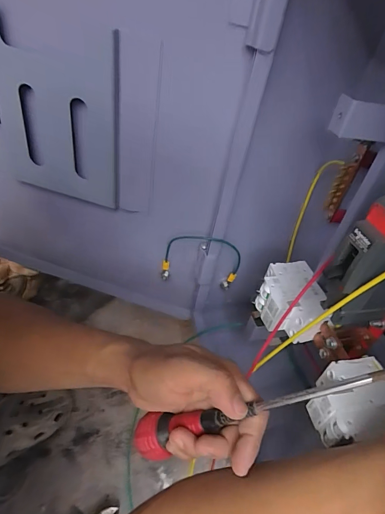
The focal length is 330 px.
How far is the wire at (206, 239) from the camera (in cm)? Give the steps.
Opposite edges: (164, 255), (240, 266)
Actual size ≈ 10.5 cm
Size in pixels = √((240 - 164)² + (266 - 255)²) = 77 px
Distance from the camera = focal length · actual size / size in pixels = 330 · 10.5 / 77 = 45.0 cm
